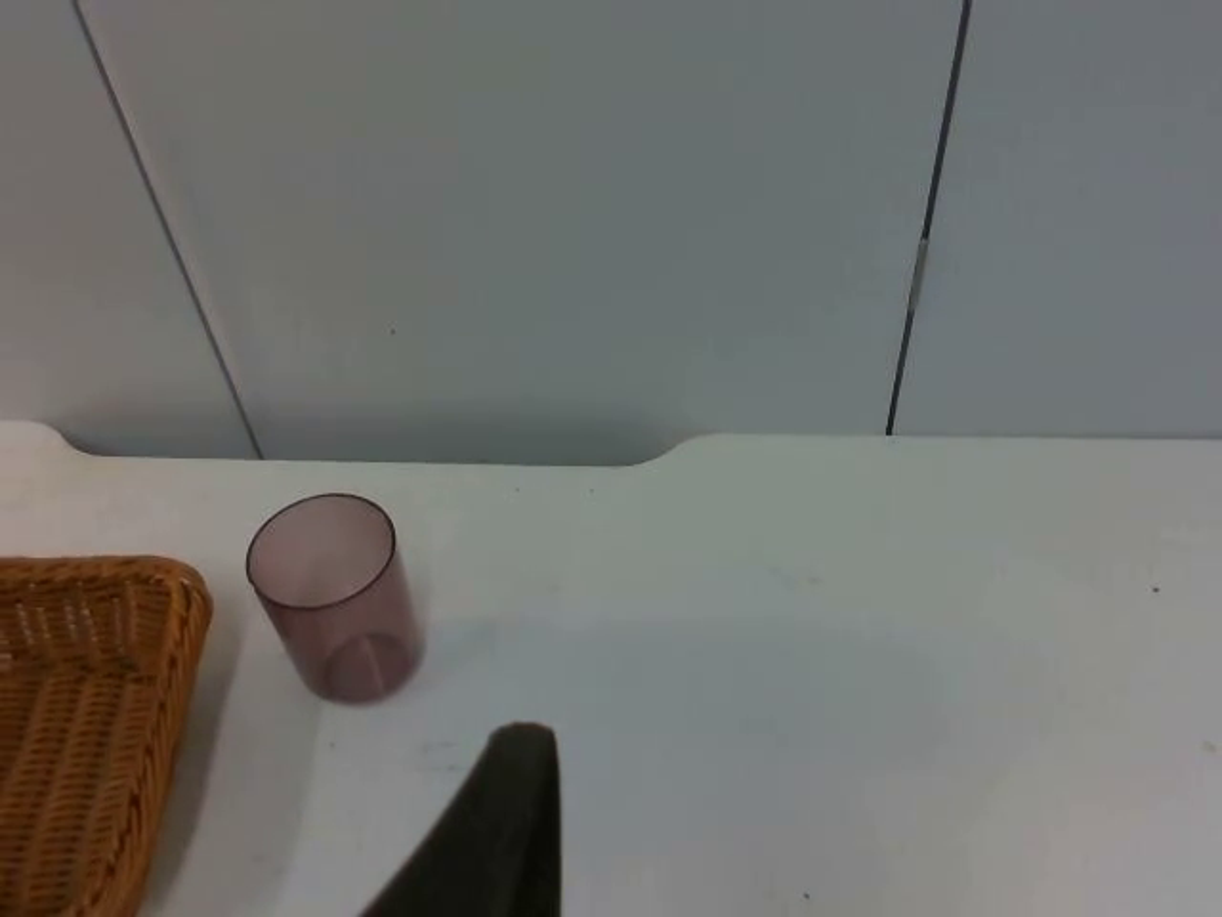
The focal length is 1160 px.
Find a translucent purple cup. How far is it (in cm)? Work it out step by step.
Location: (325, 568)
Opposite edges: (296, 503), (391, 693)
Span in the image = √((391 - 296)² + (693 - 503)²) = 212 px
True span ≈ 10.7 cm
Distance from the camera = focal length · true span / span in the image = 1160 · 10.7 / 212 = 58.5 cm
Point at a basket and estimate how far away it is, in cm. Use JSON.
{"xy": [100, 631], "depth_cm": 57.9}
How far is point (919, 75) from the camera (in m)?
0.538
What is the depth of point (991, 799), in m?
0.540
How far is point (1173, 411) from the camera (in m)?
0.694
